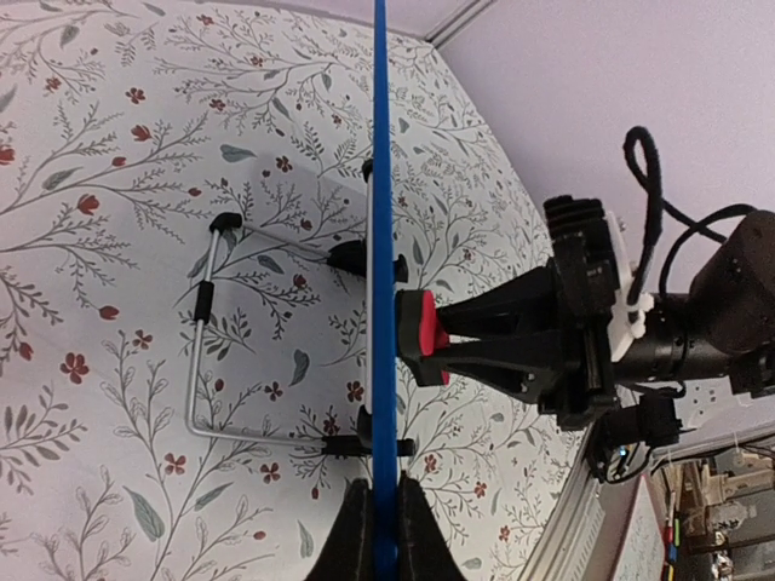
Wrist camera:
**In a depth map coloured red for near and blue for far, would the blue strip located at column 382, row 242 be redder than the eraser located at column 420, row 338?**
Yes.

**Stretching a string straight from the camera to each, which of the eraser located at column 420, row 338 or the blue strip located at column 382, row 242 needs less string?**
The blue strip.

